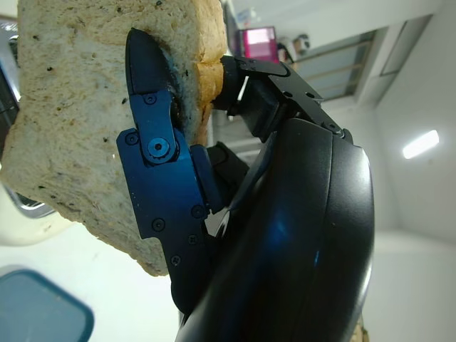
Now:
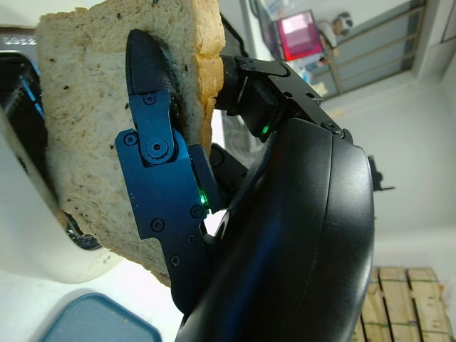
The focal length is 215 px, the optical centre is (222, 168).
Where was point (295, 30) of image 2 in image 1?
[258, 43]
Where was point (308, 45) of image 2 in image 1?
[267, 58]
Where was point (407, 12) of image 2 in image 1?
[356, 44]
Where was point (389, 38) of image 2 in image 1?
[339, 64]
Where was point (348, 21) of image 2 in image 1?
[306, 42]
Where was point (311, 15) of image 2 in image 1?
[273, 31]
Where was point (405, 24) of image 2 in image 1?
[353, 54]
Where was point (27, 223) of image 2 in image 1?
out of view
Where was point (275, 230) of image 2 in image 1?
on the gripper
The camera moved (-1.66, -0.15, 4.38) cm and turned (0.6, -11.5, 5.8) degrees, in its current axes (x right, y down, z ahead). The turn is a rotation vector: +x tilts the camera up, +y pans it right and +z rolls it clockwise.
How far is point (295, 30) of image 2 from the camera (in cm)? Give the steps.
Same point in image 1: (258, 43)
Lens distortion: small
Corrected for the turn = (258, 43) rotated by (-0.6, 11.5, -5.8) degrees = (290, 35)
Parallax in x = 290 − 295 = -5 px, too small to triangulate
Depth by eye ≈ 136.7 cm
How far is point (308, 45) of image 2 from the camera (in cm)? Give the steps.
Same point in image 1: (267, 58)
Lens distortion: small
Corrected for the turn = (267, 58) rotated by (-0.6, 11.5, -5.8) degrees = (302, 48)
Parallax in x = 302 − 308 = -6 px, too small to triangulate
Depth by eye ≈ 131.8 cm
